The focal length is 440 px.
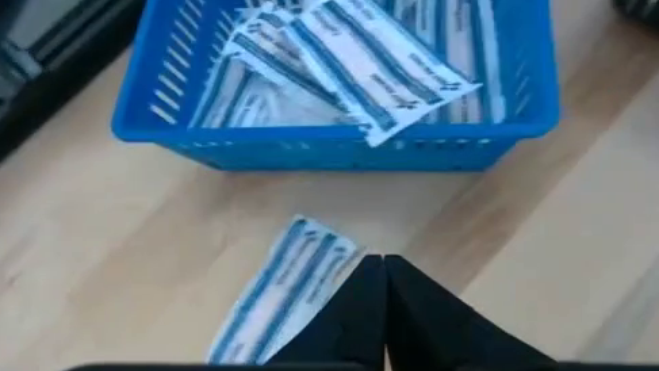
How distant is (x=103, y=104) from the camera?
25.0cm

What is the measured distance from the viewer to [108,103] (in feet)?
0.818

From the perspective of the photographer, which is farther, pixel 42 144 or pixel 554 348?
pixel 42 144

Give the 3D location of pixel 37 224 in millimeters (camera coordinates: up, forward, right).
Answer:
(-20, 229, -150)

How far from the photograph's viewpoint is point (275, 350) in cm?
17.7

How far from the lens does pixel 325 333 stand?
65 millimetres

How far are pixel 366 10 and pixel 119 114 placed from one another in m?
0.104

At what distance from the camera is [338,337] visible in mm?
64

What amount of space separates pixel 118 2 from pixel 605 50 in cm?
25.9

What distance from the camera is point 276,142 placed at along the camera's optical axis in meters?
0.159

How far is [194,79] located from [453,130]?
4.84 inches

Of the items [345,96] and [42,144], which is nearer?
[345,96]

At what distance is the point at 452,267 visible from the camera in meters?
0.174

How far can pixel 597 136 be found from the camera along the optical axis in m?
0.181

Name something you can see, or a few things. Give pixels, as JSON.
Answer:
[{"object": "blue basket", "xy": [182, 122]}]

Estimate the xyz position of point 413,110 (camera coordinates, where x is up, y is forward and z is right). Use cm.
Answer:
(2.5, 14.7, 2.8)

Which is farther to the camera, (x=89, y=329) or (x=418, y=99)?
(x=89, y=329)

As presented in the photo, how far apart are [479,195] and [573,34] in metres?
0.091
